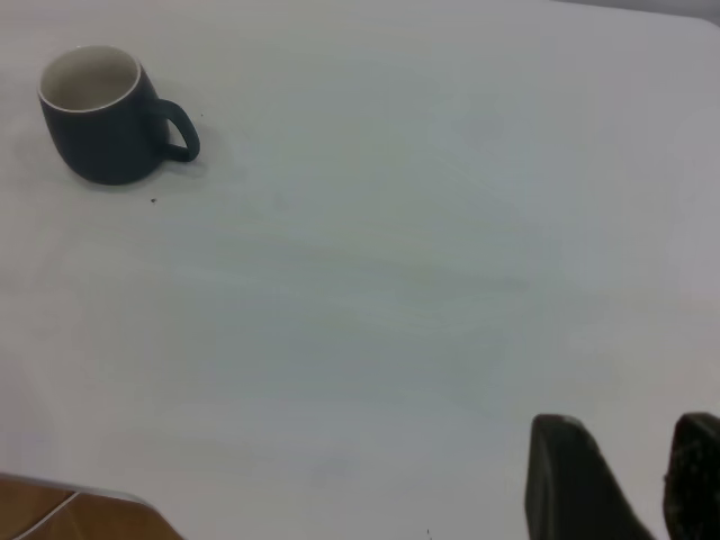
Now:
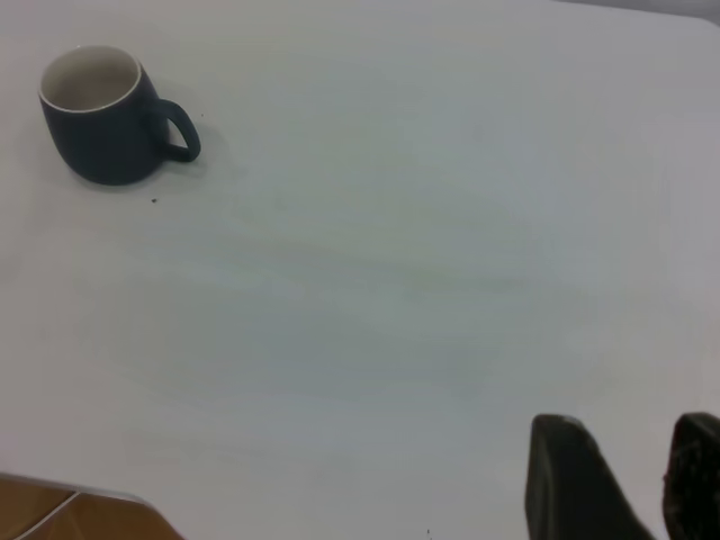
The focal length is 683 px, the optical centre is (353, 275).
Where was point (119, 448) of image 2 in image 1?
[119, 448]
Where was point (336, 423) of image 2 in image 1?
[336, 423]
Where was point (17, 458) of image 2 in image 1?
[16, 458]
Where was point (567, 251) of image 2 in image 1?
[568, 251]
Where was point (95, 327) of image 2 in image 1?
[94, 328]
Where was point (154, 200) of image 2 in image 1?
[153, 200]
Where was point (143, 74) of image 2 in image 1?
[143, 74]
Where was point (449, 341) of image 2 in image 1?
[449, 341]
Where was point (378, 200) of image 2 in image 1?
[378, 200]
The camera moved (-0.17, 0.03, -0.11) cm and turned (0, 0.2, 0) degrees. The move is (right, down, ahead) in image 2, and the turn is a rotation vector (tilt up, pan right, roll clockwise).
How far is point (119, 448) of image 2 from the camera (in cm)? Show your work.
Match in image 1: (119, 448)
Lens distortion: small
With the camera's turn undone = (119, 448) rotated by (0, -0.2, 0) degrees = (116, 448)
Shift in x = 116 - 119 = -3 px, too small to triangulate
Depth by eye ≈ 46.7 cm
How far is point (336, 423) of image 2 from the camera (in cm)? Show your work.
Match in image 1: (336, 423)
Lens distortion: small
With the camera's turn undone = (336, 423) rotated by (0, -0.2, 0) degrees = (334, 423)
Shift in x = 334 - 336 = -2 px, too small to triangulate
Depth by eye ≈ 47.4 cm
